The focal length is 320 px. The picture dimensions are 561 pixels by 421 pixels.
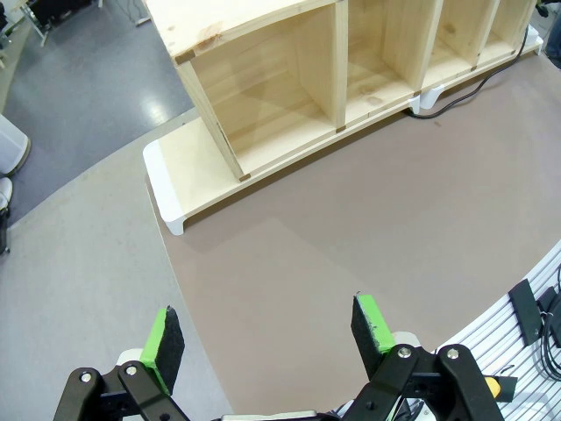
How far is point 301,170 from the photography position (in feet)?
1.954

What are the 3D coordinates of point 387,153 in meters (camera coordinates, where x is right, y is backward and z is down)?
(0.208, -0.585, -0.119)

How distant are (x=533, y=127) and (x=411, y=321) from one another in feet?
1.814

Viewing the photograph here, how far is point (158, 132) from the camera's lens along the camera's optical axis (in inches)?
66.22

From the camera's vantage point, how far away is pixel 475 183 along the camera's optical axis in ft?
1.765

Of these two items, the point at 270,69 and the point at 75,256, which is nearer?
the point at 270,69

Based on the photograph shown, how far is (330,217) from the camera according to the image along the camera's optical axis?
55.6 cm

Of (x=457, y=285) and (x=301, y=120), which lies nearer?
(x=457, y=285)

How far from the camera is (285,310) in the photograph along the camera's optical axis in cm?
51.0

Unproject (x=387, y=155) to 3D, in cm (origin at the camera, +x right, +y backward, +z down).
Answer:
(20.8, -58.4, -11.5)

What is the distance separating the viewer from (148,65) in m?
1.921

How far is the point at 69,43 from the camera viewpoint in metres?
2.275

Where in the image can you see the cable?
[466,96]

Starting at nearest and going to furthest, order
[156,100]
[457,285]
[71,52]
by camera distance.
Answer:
[457,285] < [156,100] < [71,52]

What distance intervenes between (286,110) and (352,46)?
22.6 cm

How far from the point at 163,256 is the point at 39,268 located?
91.2 centimetres

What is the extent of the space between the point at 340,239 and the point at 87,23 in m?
3.401

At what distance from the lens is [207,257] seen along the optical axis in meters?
0.561
